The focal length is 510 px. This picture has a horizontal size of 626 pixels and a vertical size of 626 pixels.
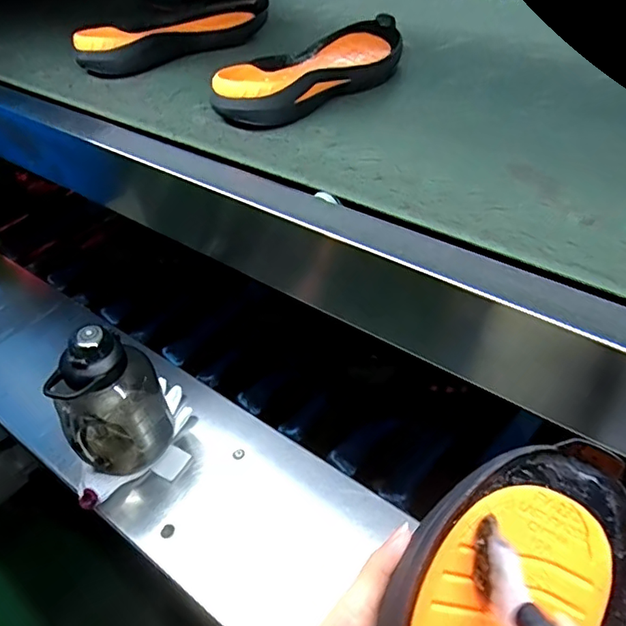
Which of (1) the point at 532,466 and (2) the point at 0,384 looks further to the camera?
(2) the point at 0,384

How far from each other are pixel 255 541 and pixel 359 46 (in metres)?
0.663

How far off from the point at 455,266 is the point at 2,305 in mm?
918

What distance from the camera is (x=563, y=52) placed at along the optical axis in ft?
2.120

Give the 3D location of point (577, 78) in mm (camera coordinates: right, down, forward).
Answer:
(309, -275, 597)

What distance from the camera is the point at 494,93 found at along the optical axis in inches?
22.96

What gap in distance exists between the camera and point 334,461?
76.2 centimetres

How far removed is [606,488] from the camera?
292 millimetres

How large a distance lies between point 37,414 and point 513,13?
0.946m

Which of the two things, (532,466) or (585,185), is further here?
(585,185)

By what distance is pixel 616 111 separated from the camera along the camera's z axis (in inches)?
21.14

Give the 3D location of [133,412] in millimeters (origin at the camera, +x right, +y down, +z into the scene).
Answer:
(-236, 132, 673)

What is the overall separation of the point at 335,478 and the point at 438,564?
42.4 centimetres

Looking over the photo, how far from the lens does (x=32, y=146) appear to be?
61.7 cm

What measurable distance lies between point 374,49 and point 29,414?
73.1 cm

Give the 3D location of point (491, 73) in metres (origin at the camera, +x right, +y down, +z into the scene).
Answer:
(0.216, -0.290, 0.619)

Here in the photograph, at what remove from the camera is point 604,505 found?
11.42 inches

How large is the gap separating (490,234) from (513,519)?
214 mm

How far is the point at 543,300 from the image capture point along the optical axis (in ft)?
1.126

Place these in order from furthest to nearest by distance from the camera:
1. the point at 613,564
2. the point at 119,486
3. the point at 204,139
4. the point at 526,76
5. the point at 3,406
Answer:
1. the point at 3,406
2. the point at 119,486
3. the point at 526,76
4. the point at 204,139
5. the point at 613,564

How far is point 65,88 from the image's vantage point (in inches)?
25.88

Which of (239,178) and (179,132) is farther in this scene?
(179,132)

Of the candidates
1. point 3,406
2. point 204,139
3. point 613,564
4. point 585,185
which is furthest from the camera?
point 3,406
